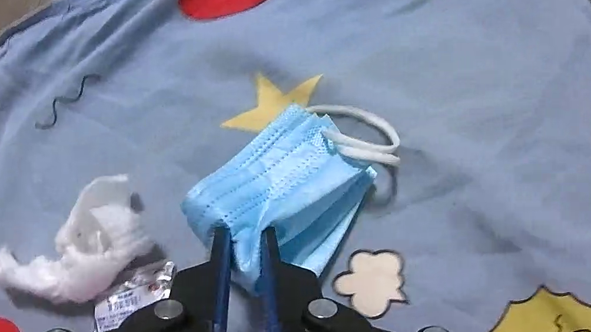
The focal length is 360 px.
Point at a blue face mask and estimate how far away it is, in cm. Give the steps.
Position in the image: (294, 181)
Opposite edges: (256, 137), (341, 238)
Size in the image = √((341 − 256)² + (238 − 137)²) = 132 px
True size ≈ 5.6 cm
Depth = focal length × true size ÷ size in the image = 360 × 5.6 ÷ 132 = 15.3 cm
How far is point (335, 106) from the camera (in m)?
0.166
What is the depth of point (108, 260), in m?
0.159
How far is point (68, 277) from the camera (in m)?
0.159
